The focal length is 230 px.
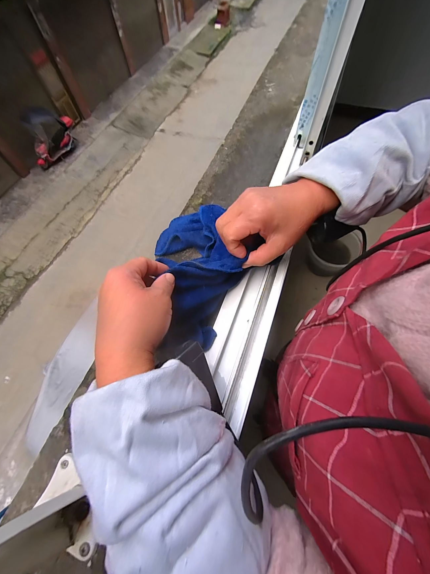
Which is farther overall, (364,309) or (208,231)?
(208,231)

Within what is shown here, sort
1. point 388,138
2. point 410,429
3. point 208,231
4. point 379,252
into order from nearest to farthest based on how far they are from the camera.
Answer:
point 410,429 < point 379,252 < point 388,138 < point 208,231

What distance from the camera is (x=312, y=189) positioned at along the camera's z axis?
10.00 inches

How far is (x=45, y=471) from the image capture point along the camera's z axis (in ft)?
0.832

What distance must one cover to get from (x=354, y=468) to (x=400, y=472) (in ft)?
0.072

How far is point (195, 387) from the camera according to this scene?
0.169 metres

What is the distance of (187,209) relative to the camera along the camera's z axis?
16.68 inches

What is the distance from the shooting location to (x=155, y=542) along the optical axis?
0.409 feet

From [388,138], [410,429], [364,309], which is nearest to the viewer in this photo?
[410,429]

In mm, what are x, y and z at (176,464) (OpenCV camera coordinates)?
(-23, 106, 136)

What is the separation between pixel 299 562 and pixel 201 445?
0.097 metres

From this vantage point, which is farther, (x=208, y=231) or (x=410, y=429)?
(x=208, y=231)

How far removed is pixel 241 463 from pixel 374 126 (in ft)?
1.187

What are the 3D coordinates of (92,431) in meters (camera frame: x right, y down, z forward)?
(-0.076, 0.089, 0.140)

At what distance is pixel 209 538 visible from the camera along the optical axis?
0.433 feet

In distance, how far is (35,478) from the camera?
9.95 inches

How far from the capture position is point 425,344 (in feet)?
0.447

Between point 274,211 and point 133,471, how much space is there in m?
0.241

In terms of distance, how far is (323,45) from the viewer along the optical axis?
13.46 inches

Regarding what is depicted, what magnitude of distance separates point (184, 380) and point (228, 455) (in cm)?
6.3

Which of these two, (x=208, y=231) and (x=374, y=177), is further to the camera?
(x=208, y=231)

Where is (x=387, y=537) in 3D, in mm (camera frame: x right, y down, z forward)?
(78, 113, 102)

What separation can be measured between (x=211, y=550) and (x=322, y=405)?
4.41 inches
